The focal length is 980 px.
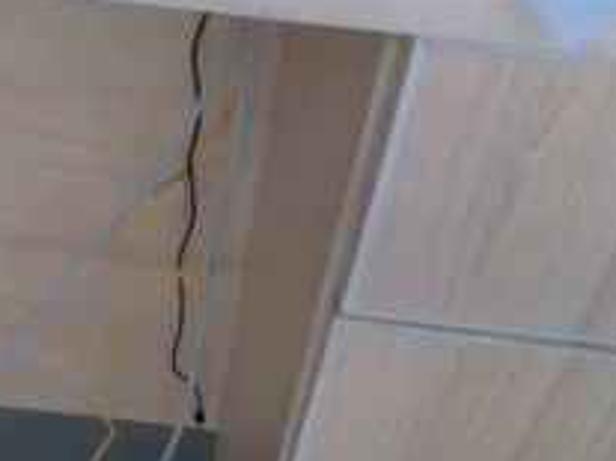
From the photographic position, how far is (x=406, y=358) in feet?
1.346

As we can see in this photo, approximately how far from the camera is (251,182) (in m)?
0.918

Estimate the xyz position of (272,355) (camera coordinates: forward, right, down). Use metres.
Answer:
(0.551, -0.020, 0.070)

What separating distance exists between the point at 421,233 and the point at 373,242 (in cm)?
1.8

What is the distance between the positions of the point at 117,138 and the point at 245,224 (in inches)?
5.92

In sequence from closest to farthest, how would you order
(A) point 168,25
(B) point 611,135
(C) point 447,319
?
(B) point 611,135
(C) point 447,319
(A) point 168,25

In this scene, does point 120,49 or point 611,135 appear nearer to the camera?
point 611,135

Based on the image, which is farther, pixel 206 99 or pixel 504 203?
pixel 206 99

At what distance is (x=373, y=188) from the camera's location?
13.61 inches

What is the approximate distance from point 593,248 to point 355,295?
8.8 centimetres

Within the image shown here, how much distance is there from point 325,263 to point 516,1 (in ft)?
0.503

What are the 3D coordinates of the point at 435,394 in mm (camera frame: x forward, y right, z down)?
(426, 53, 70)

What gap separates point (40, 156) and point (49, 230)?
0.097 m

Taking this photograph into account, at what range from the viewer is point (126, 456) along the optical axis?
116.9 cm

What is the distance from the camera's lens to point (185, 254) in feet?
3.232

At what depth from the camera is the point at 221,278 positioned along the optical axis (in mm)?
1008

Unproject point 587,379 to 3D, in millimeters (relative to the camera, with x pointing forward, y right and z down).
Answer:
(419, 114, 61)

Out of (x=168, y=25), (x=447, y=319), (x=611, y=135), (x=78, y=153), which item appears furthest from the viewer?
(x=78, y=153)

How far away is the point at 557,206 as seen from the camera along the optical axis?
1.154 feet

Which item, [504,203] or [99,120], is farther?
[99,120]

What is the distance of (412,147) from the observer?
1.092 feet

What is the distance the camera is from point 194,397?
1149 millimetres

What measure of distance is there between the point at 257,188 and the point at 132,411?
418mm
